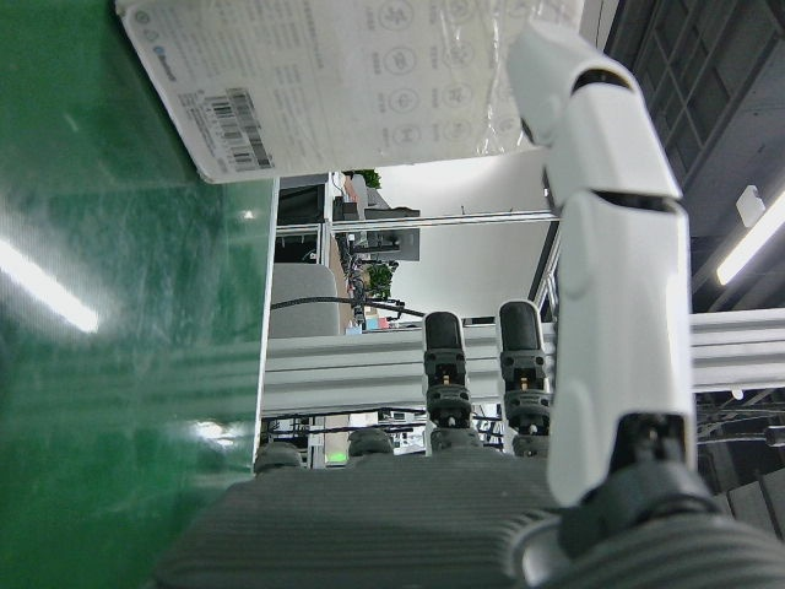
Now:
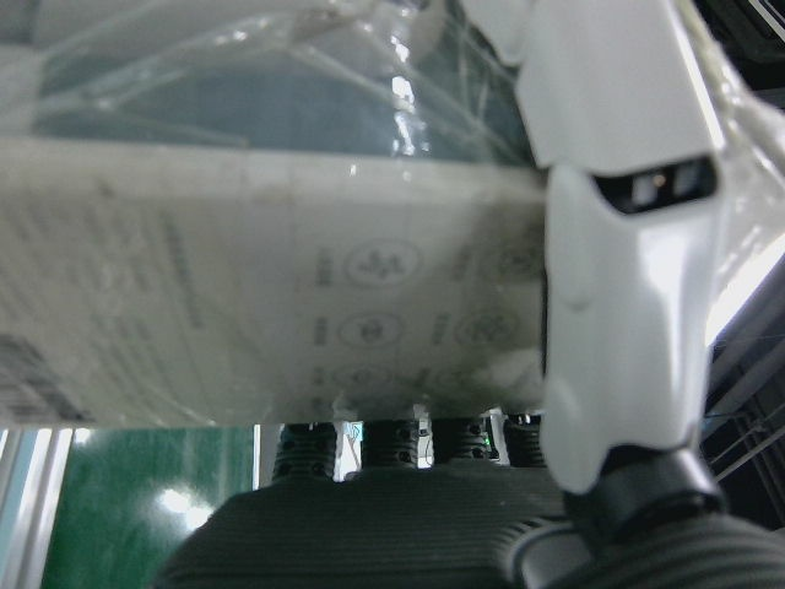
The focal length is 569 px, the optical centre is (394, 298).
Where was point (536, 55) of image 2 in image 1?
moved
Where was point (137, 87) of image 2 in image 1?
out of view
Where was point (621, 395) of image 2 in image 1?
moved
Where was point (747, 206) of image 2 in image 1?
out of view
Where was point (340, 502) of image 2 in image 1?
on the gripper
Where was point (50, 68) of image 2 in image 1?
out of view
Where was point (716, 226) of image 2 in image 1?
moved
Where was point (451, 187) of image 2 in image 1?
out of view
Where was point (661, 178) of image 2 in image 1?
moved
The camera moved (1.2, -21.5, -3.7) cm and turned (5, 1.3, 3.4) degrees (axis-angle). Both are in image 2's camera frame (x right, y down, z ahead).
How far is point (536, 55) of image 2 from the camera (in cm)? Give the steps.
In image 1: it moved, so can't triangulate
Depth by eye ≈ 8.7 cm
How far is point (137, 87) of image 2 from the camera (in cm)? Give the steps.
In image 1: out of view, so can't triangulate
Depth by eye ≈ 9.0 cm
